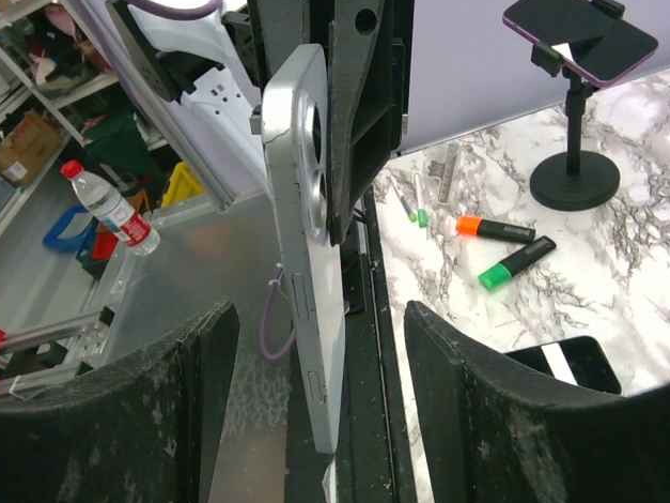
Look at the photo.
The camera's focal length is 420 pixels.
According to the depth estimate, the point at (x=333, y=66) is 15.0 centimeters from the camera.
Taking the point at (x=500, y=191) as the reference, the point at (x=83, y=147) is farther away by 165.4 centimeters.
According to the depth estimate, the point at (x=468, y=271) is 56.7 centimeters from the camera.
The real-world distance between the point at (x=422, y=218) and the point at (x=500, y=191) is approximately 12.5 centimeters.
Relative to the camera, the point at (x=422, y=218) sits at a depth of 65.6 centimeters.
